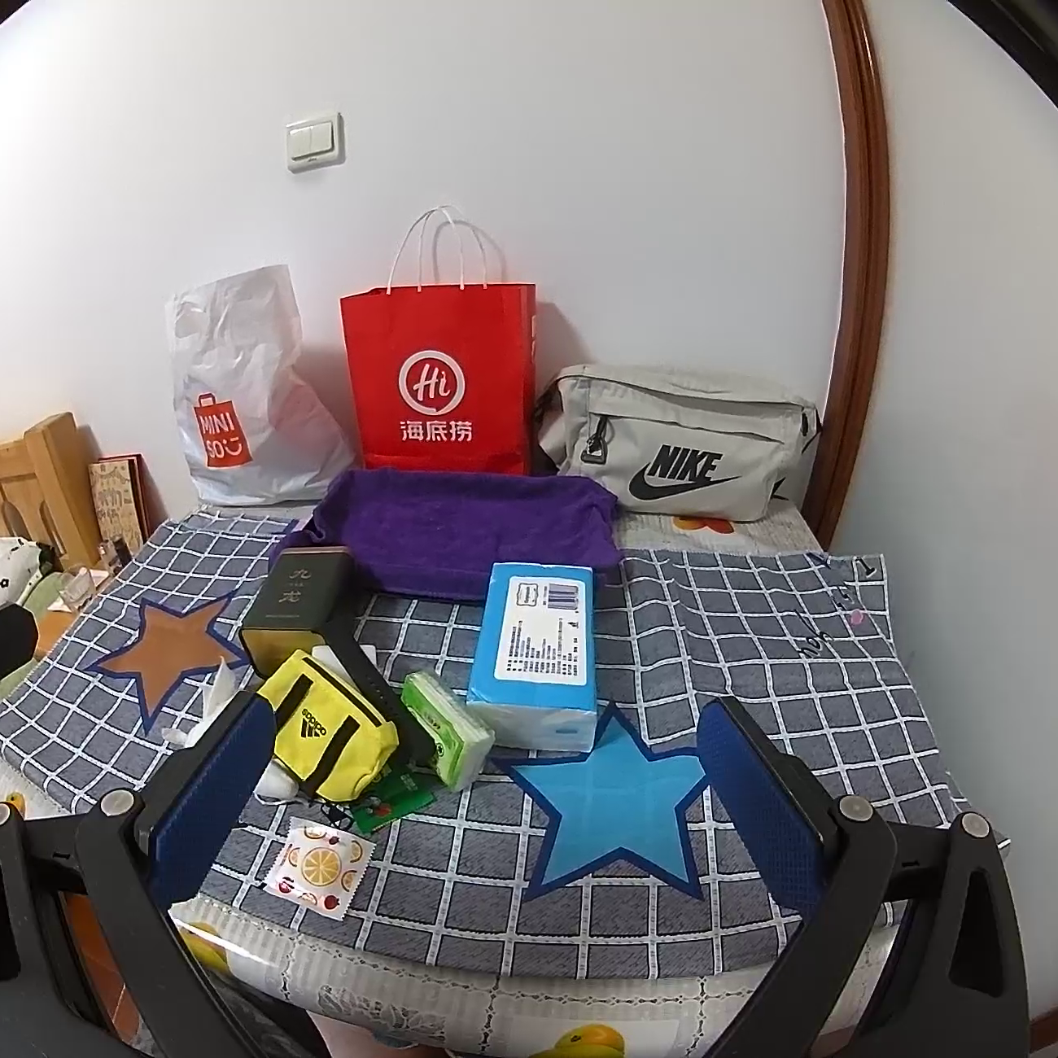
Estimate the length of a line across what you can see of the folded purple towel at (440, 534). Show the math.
Actual size ≈ 35.9 cm
Edge pixels: (302, 528), (615, 543)
Size in the image = √((615 - 302)² + (543 - 528)²) = 313 px
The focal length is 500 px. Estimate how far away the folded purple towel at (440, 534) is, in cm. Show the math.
Distance = focal length · actual size / size in the image = 500 · 35.9 / 313 = 57.3 cm
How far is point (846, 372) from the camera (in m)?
0.582
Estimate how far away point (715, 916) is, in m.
0.228
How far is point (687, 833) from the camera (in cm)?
27.8
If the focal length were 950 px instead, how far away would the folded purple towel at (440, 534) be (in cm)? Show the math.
Distance = focal length · actual size / size in the image = 950 · 35.9 / 313 = 109.0 cm
